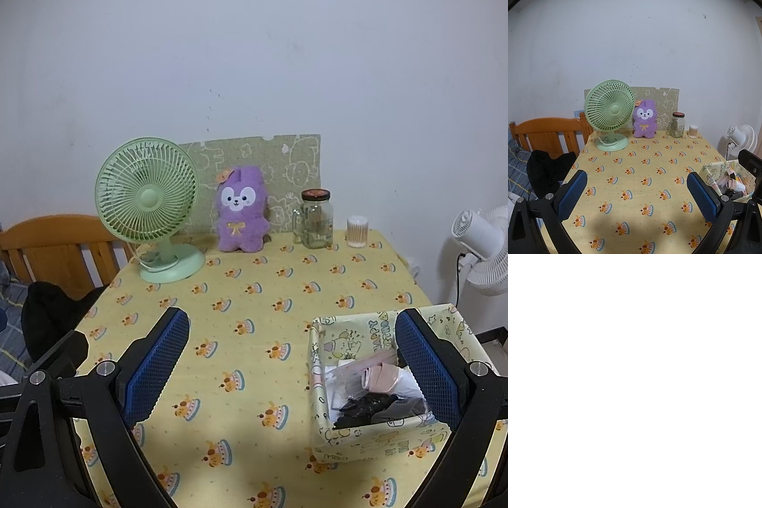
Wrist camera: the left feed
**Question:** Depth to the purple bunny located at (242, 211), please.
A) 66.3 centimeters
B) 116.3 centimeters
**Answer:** A

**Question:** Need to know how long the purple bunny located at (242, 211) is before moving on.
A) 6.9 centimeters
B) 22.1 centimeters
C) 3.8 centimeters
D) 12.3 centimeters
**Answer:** B

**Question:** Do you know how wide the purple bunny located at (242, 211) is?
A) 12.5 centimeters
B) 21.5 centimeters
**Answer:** A

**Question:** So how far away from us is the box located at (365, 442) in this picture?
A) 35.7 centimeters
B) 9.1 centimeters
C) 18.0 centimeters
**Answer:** C

